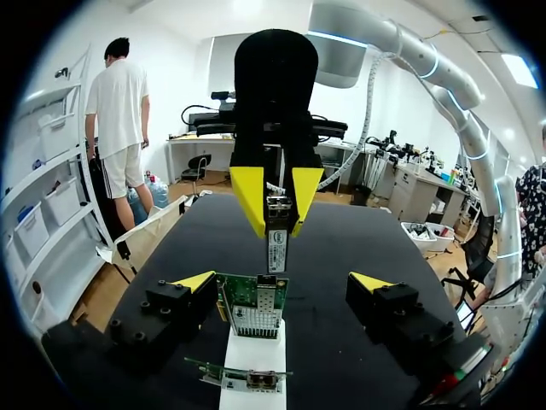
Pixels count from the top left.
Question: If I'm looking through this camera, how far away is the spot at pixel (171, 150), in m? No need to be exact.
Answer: 2.24 m

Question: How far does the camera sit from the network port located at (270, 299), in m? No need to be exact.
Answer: 0.14 m

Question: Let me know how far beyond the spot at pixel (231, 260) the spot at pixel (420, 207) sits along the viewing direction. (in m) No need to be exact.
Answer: 1.19 m

